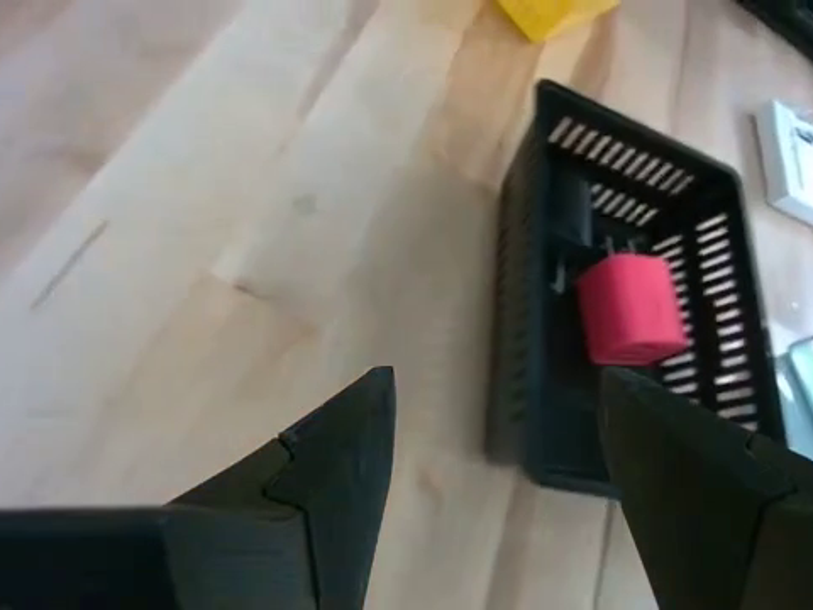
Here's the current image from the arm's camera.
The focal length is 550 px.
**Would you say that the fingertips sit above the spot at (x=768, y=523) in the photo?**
Yes.

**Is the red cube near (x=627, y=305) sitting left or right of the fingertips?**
I'd say right.

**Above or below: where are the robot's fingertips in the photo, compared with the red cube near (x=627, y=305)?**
The robot's fingertips appear below the red cube near (x=627, y=305) in the photo.

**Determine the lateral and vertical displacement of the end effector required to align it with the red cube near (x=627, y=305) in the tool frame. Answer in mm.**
Go 58 millimeters to the right and 22 millimeters down.

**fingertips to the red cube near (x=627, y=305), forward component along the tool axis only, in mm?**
113 millimeters.

